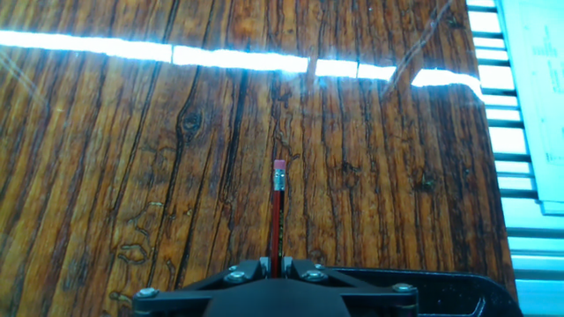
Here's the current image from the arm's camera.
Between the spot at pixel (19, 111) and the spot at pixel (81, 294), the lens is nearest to the spot at pixel (81, 294).
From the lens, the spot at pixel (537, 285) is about 37.8 cm away.
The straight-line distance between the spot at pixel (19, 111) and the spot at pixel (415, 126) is 41.3 cm.
